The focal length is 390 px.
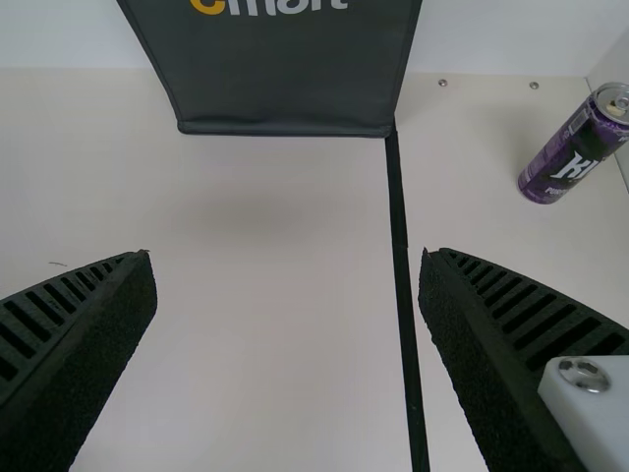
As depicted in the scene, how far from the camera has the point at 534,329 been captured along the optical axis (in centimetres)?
7.7

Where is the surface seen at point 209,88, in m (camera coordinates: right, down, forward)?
(-0.130, -0.182, 0.474)

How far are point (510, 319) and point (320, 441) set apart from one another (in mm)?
356

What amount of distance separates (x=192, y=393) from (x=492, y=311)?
38.5 centimetres

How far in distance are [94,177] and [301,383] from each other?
376mm

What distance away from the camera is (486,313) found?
0.275 ft

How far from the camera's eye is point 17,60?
0.580 m

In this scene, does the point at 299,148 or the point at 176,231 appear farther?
the point at 299,148

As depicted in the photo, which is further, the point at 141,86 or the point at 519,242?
the point at 141,86

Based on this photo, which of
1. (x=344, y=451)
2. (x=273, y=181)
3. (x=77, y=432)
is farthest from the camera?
(x=273, y=181)

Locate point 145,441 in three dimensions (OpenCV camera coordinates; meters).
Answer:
(-0.168, 0.204, 0.379)

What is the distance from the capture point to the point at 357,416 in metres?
0.391

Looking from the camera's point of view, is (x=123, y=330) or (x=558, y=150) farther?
(x=558, y=150)

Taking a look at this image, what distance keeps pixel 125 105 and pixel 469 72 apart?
0.521 metres

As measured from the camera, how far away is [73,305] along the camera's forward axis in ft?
0.280

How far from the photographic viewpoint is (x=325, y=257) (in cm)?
46.4

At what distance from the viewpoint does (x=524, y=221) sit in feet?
1.599

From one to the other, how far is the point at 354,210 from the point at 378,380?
20.3cm

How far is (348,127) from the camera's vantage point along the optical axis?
1.737ft

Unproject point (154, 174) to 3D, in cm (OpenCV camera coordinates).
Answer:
(-21.3, -8.1, 51.0)

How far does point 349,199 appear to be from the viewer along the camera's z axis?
0.497 m

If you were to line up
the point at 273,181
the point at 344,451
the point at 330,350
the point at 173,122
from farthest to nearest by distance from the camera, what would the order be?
the point at 173,122
the point at 273,181
the point at 330,350
the point at 344,451

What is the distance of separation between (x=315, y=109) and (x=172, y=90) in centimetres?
18.2
